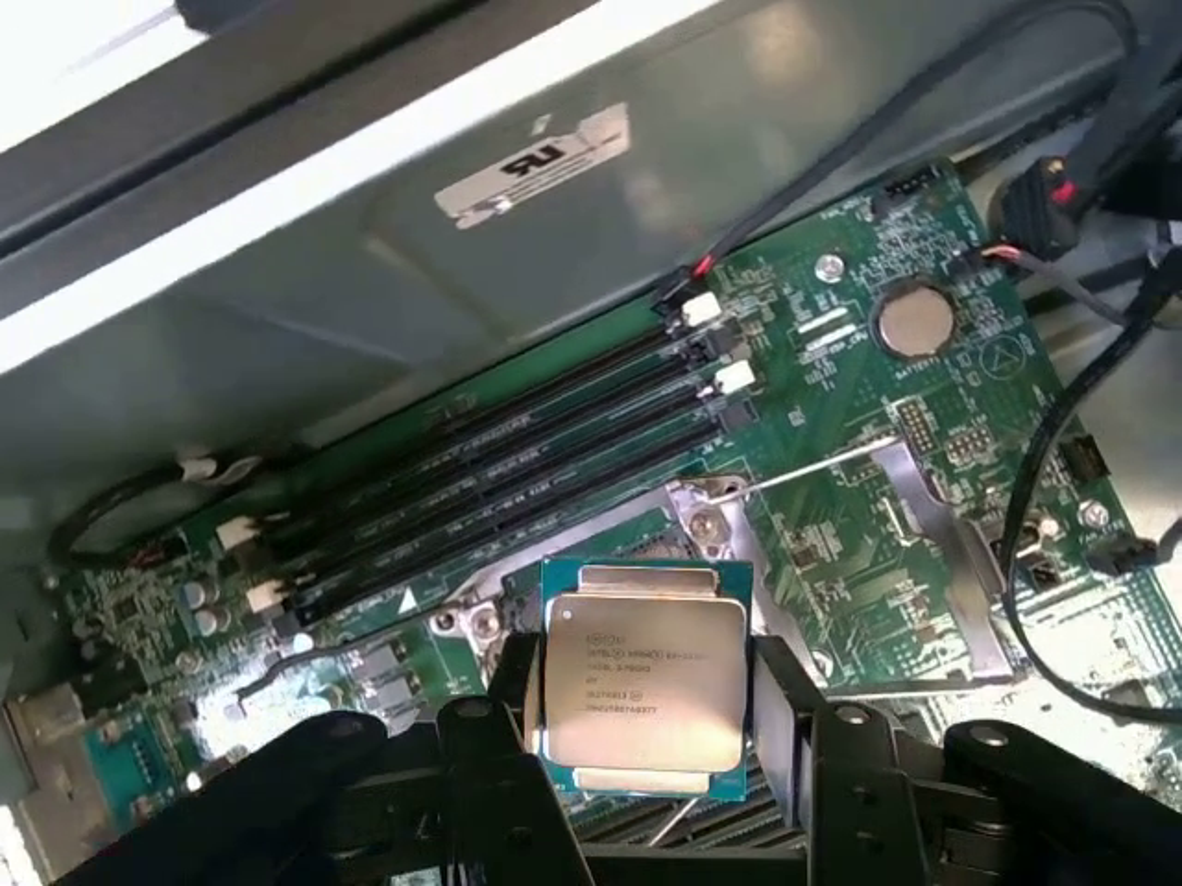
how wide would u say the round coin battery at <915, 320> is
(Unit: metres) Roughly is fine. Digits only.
0.02
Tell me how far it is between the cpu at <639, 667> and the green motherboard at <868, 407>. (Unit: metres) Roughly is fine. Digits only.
0.12
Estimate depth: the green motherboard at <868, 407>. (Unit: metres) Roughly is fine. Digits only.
0.21
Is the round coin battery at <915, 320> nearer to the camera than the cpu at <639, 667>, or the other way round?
cpu
